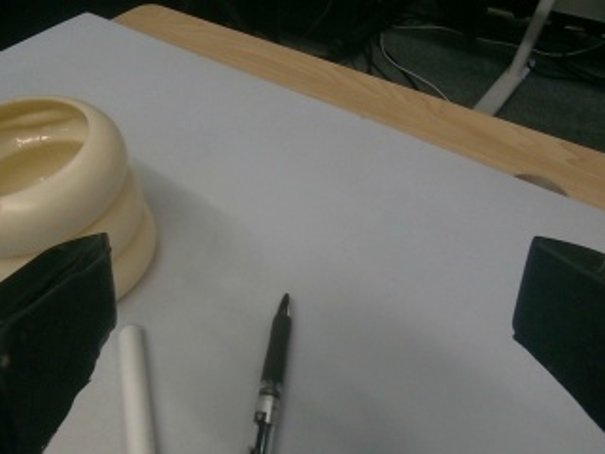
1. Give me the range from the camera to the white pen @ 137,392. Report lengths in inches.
Approximately 8.3in
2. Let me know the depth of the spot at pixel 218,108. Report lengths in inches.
Approximately 14.7in
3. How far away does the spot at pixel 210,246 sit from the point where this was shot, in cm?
Approximately 27.5cm
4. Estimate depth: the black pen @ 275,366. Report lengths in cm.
Approximately 21.6cm
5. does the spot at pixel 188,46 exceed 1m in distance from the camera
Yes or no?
No
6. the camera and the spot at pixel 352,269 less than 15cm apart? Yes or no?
No
